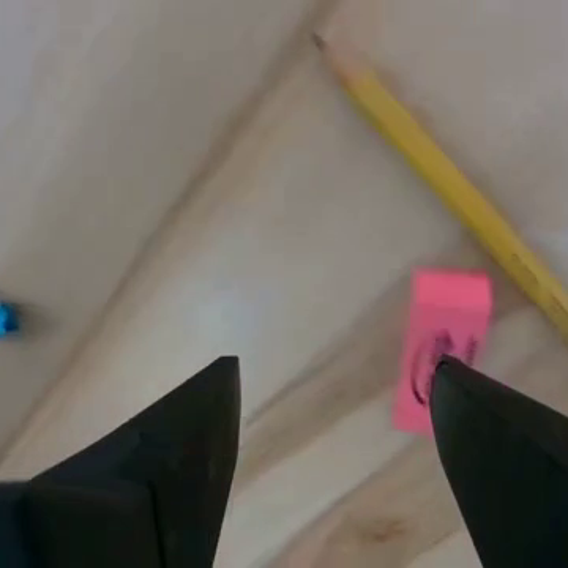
horizontal and vertical fingertip correction for the eraser located at (450,302) = 34mm right, 5mm up
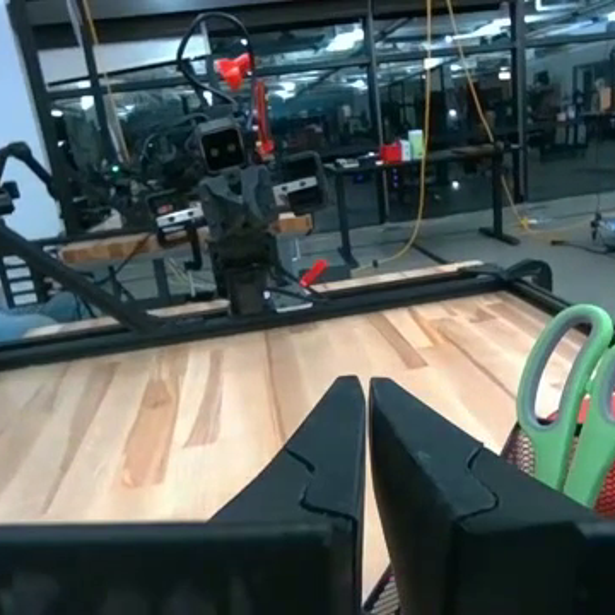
horizontal and vertical fingertip correction for the scissors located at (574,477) = 102mm right, 104mm down
